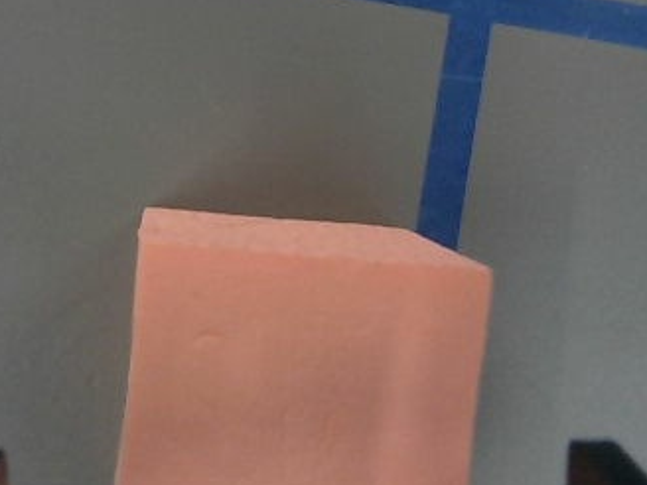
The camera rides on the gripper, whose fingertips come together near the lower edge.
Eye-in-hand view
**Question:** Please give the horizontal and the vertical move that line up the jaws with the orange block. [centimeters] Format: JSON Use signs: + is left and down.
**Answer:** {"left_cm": -0.1, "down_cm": -0.7}

